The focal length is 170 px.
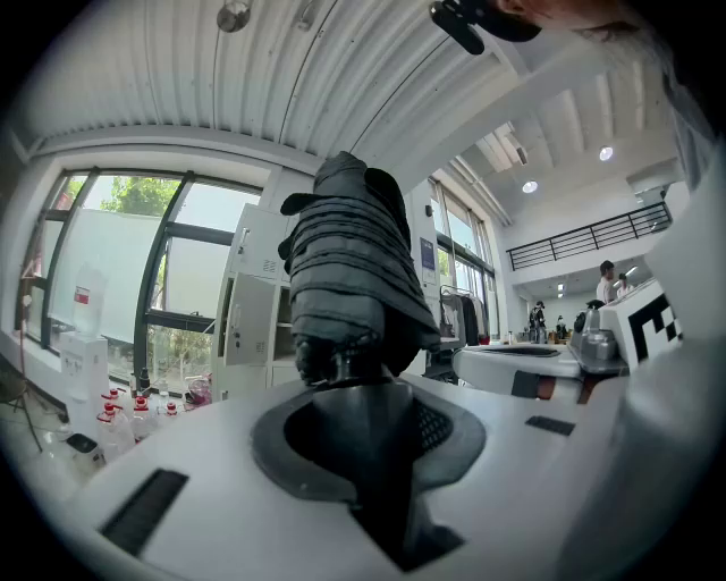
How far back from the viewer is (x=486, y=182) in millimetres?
3761

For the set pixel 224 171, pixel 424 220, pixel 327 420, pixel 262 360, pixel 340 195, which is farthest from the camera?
pixel 424 220

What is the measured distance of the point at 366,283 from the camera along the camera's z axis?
0.086 meters

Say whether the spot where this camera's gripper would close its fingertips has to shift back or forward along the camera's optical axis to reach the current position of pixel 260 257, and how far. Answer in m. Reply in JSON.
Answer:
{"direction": "forward", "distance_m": 0.756}

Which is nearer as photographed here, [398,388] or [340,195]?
[398,388]

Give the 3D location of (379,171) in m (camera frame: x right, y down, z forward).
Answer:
(0.011, -0.083, 0.106)

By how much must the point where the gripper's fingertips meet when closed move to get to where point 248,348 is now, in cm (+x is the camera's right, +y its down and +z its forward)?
(-54.3, 22.3, 58.2)

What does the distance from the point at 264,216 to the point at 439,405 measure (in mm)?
1158

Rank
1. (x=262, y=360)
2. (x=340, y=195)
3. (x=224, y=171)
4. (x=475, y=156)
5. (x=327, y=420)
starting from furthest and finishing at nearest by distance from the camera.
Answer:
(x=475, y=156) → (x=224, y=171) → (x=262, y=360) → (x=340, y=195) → (x=327, y=420)

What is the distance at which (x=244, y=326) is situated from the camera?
67.9 centimetres

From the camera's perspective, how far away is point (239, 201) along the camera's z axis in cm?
144.5

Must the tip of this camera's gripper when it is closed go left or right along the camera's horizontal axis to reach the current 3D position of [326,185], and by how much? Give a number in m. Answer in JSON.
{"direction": "left", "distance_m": 0.033}

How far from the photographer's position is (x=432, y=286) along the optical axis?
2.262 metres

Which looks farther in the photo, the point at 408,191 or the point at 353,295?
the point at 408,191

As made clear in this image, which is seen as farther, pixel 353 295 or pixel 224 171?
pixel 224 171

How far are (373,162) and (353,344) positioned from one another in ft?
6.877

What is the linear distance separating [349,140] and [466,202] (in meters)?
4.490

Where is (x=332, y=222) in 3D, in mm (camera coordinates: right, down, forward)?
(-18, -39, 95)

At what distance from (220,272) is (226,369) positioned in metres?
0.995

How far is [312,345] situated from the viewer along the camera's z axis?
7.8cm

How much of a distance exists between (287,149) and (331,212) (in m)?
2.003

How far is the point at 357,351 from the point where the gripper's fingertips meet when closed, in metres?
0.041

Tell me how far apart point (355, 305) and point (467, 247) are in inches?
182.82

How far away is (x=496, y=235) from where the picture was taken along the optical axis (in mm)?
4523

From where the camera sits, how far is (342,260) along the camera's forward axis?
88 mm

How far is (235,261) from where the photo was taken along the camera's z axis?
0.791 meters

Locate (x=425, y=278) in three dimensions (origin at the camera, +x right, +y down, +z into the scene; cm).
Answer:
(83.6, -15.2, 220.7)
